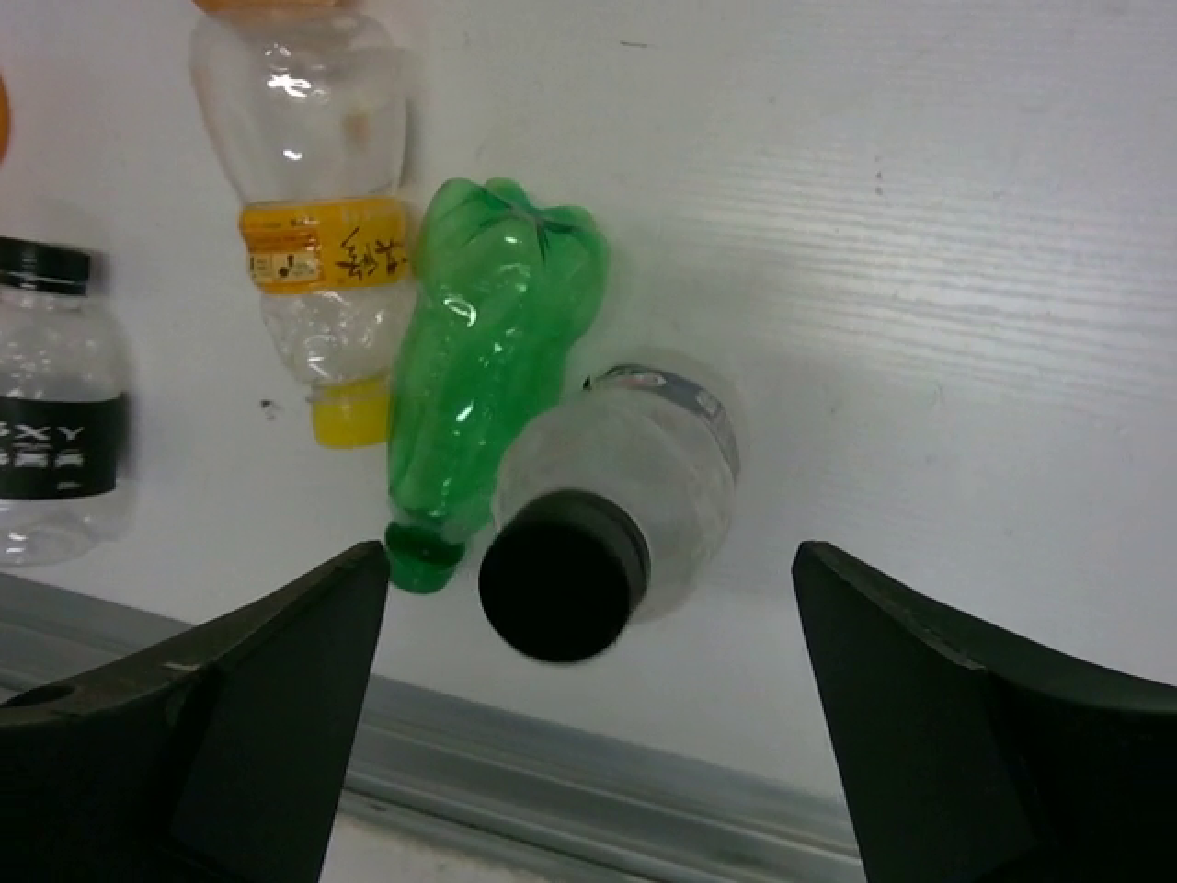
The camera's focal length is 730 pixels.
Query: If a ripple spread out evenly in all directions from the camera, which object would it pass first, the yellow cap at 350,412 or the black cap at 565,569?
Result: the black cap
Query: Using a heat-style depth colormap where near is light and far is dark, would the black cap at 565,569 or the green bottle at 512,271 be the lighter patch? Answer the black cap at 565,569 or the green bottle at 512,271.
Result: the black cap
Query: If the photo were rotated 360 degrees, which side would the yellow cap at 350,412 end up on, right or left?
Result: left
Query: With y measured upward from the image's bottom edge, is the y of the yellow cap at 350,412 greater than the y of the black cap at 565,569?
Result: yes
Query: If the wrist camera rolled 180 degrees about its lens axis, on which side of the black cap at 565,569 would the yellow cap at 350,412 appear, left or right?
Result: right
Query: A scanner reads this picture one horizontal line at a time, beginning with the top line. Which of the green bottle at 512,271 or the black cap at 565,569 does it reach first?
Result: the green bottle
